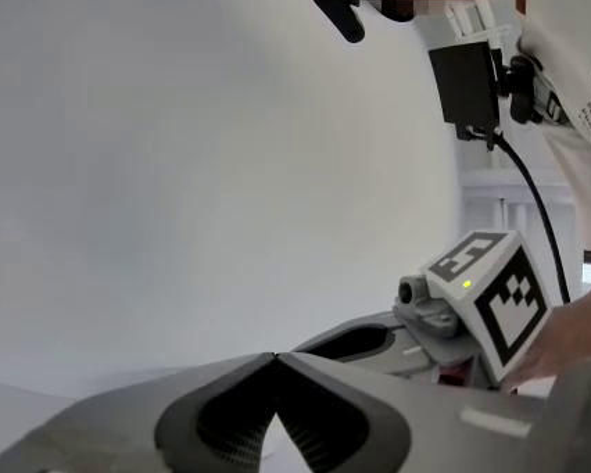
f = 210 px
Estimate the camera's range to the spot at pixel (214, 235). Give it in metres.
About 0.309 m.
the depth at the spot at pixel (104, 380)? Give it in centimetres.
About 18.4 cm.
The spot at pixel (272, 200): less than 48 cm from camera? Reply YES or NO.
YES.
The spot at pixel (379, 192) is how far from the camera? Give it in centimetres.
About 64.5 cm.
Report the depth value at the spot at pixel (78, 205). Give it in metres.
About 0.175 m.
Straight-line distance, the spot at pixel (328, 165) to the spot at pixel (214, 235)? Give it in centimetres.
About 31.4 cm.
